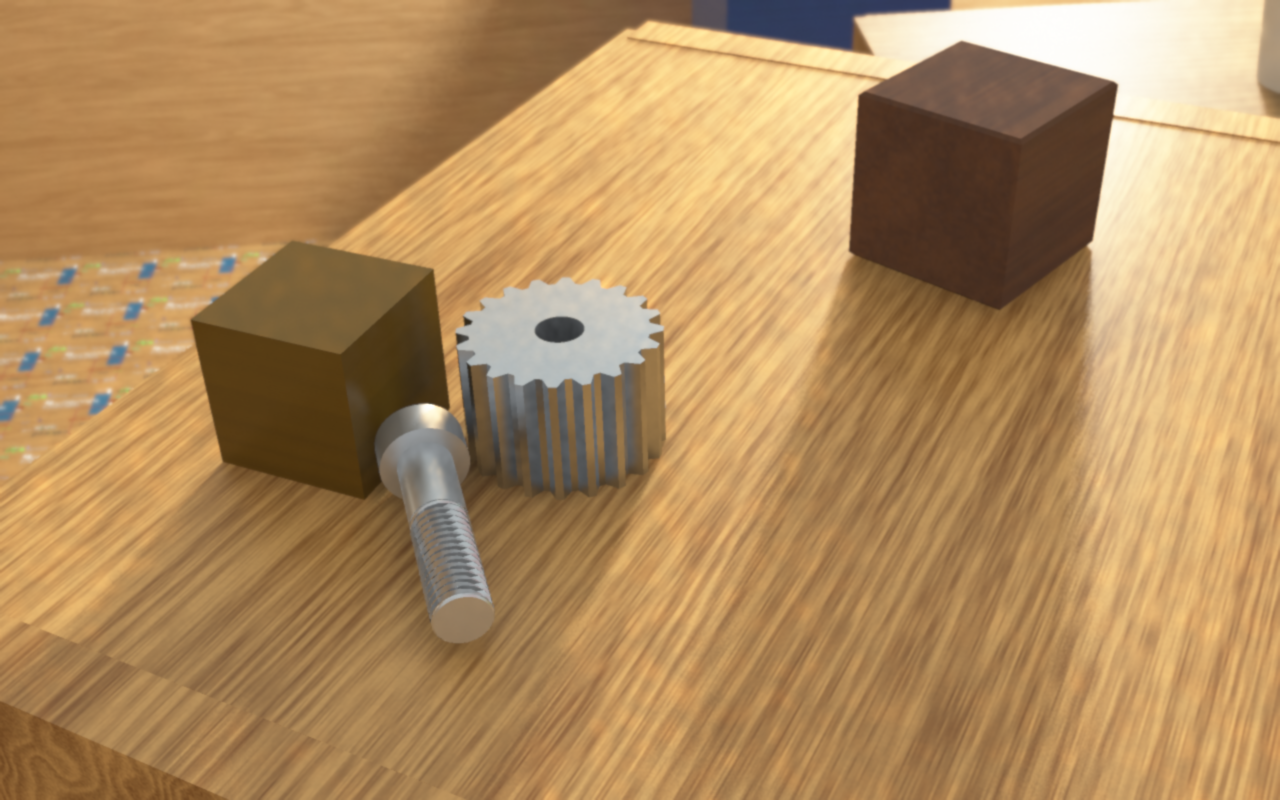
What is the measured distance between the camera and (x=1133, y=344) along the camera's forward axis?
29.6 centimetres

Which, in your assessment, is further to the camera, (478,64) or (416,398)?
(478,64)

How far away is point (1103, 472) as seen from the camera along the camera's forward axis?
26.2cm

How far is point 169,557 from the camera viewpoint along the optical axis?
0.818ft

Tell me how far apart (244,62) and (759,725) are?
9.263 feet

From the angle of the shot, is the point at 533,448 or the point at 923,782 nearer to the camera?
the point at 923,782

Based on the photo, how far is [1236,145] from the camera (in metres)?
0.369

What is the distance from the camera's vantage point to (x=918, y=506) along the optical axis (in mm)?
255

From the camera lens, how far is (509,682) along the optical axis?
223mm

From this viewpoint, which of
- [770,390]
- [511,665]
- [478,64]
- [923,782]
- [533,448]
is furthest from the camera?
[478,64]

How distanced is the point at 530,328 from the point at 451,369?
0.038 meters

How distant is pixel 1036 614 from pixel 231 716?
0.404 feet

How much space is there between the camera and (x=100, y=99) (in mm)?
2855

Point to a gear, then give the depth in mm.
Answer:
(563, 387), 248 mm

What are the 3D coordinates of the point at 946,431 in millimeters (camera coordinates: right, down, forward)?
(56, 6, 273)

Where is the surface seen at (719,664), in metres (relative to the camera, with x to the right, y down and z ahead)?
(0.012, 0.040, 0.225)

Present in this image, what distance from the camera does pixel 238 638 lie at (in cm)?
23.3

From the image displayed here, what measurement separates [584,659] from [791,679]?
31mm
